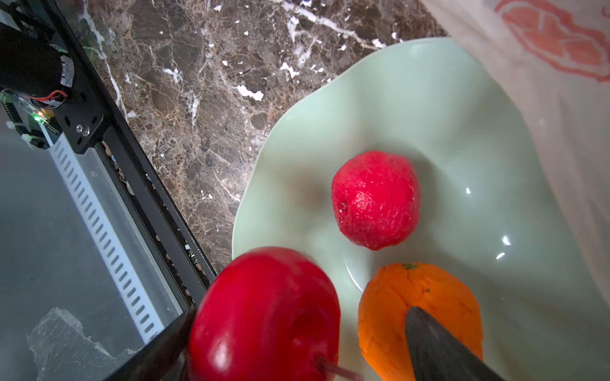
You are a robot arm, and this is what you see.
What does the arm have to do, in the gripper's frame, to bring its fingertips to the pale green wavy dish near x=412, y=99?
[A] 6.2 centimetres right / 7.9 centimetres up / 7.1 centimetres forward [B] 6.2 centimetres right / 7.9 centimetres down / 7.1 centimetres forward [C] 6.2 centimetres left / 7.9 centimetres up / 7.1 centimetres forward [D] 6.2 centimetres left / 7.9 centimetres down / 7.1 centimetres forward
Answer:
A
If you want to line up with the smooth red apple near x=267, y=313, is it a left or a right move?
[A] right [B] left
Answer:
B
For alignment with the black rail near x=132, y=148, what lateral step should the arm take?
[A] 20.5 centimetres right [B] 20.5 centimetres left
Answer:
B
If the hand keeps moving straight where it points, how far until the fingertips are level with the black rail near x=132, y=148?
[A] 18.8 centimetres [B] 32.3 centimetres
Answer:
A
